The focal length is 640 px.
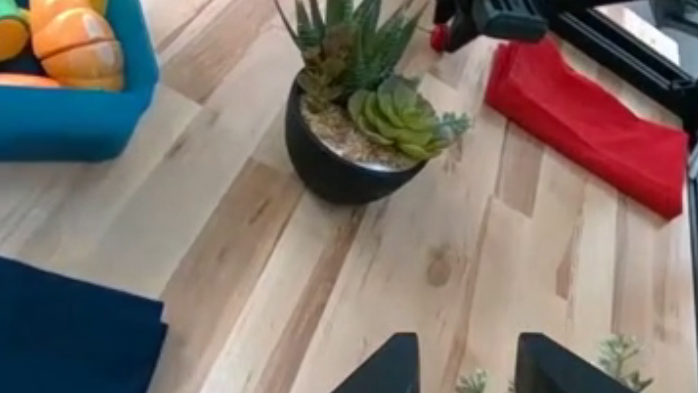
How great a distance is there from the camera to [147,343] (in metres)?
0.329

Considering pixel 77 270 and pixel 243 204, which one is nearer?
pixel 77 270

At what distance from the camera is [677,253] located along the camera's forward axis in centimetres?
58.8

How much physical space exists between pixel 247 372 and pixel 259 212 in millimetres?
111

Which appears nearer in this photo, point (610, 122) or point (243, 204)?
point (243, 204)

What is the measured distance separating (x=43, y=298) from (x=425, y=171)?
11.36 inches

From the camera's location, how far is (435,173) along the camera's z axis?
0.513 metres

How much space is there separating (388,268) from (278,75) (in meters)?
0.177

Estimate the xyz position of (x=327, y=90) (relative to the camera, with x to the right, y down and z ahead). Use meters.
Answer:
(-0.012, -0.066, 0.410)

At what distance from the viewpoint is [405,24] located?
42.3 centimetres

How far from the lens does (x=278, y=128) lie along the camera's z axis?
1.548 ft

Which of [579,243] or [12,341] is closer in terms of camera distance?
[12,341]

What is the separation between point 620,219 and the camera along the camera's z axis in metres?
0.581

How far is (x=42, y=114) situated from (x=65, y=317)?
10.4 centimetres

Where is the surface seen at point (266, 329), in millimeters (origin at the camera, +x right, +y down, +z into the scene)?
(-47, 78, 371)

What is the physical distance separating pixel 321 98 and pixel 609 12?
0.582 meters

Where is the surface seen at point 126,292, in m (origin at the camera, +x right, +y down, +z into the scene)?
(-0.116, 0.051, 0.345)

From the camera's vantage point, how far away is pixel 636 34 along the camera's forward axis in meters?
0.827

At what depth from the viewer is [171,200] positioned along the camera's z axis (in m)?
0.399

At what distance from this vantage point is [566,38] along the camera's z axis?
2.423ft

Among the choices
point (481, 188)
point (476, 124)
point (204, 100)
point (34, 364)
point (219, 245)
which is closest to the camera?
point (34, 364)

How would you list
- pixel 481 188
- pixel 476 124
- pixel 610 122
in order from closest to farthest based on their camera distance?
pixel 481 188 → pixel 476 124 → pixel 610 122

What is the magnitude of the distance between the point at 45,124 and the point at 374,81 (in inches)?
7.44
